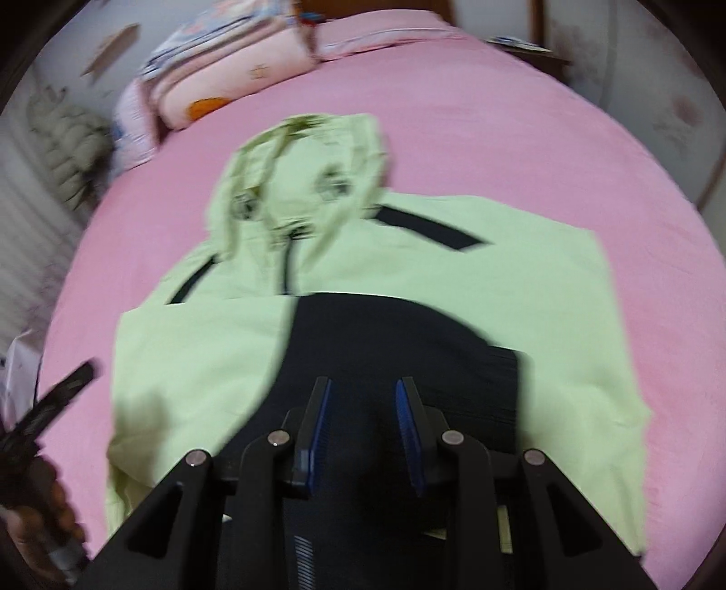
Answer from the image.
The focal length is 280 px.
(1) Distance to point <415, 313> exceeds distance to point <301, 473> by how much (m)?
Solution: around 0.145 m
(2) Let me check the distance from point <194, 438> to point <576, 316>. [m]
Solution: around 0.363 m
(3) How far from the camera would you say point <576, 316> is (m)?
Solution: around 0.183 m
